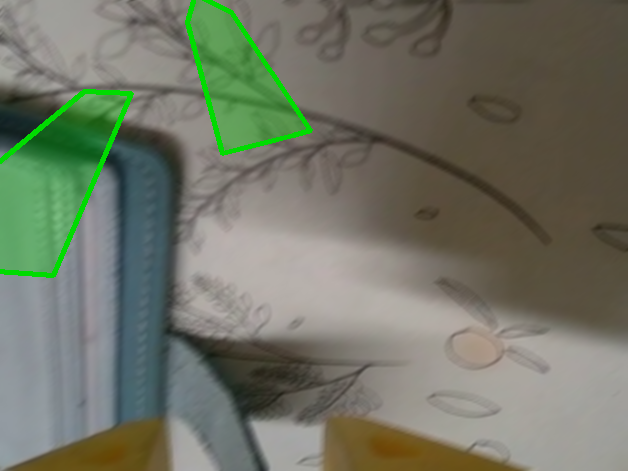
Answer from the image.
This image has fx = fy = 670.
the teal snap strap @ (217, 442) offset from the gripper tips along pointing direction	3 centimeters
